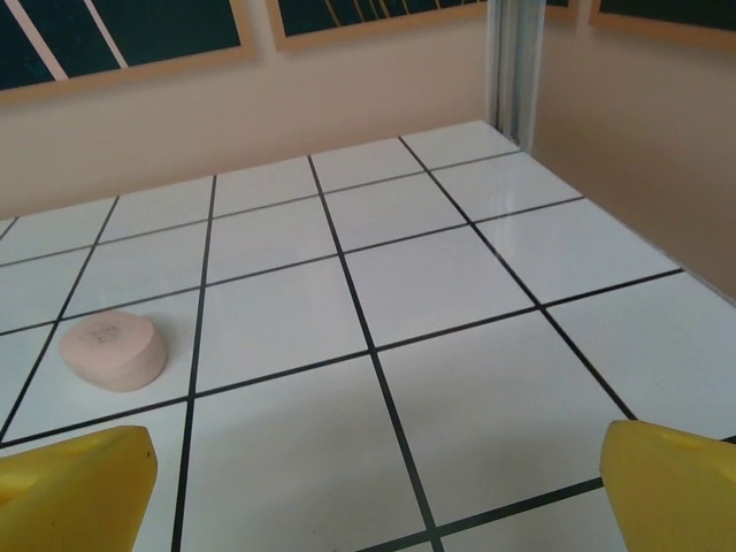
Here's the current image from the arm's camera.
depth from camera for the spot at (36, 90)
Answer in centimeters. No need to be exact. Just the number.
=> 41
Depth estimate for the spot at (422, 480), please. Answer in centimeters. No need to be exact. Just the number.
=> 19
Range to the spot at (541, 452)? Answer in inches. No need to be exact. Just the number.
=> 8
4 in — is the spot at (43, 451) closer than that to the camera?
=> yes
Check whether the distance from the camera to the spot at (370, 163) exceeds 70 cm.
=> no
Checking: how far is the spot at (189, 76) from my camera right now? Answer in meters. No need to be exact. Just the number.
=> 0.43
